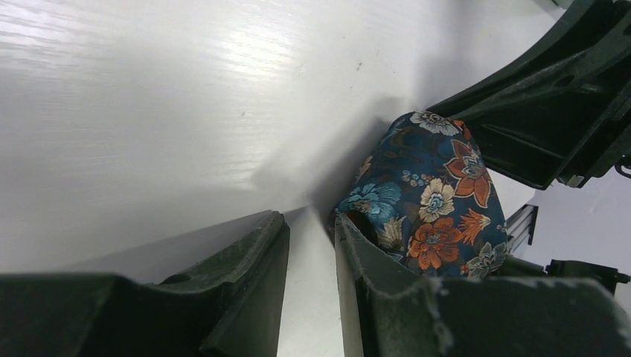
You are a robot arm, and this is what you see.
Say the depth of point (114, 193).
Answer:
0.099 m
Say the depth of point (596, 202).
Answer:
0.644 m
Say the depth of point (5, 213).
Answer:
0.082 m
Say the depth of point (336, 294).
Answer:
0.200 m
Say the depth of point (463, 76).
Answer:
0.282 m
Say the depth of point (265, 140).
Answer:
0.138 m
